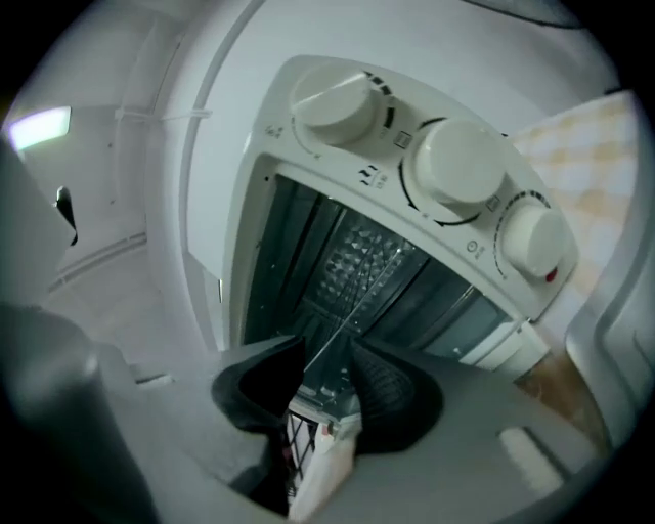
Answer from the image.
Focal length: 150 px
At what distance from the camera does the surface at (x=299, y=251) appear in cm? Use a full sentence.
The depth at the surface at (x=299, y=251) is 18.2 cm.
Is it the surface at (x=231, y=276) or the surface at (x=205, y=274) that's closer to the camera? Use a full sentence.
In the depth comparison of the surface at (x=231, y=276) and the surface at (x=205, y=274), the closer one is the surface at (x=231, y=276).
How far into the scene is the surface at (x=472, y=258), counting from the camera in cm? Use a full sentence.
The camera is separated from the surface at (x=472, y=258) by 6.6 cm.
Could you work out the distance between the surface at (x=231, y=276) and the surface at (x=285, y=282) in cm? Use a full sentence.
The Euclidean distance from the surface at (x=231, y=276) to the surface at (x=285, y=282) measures 8.5 cm.
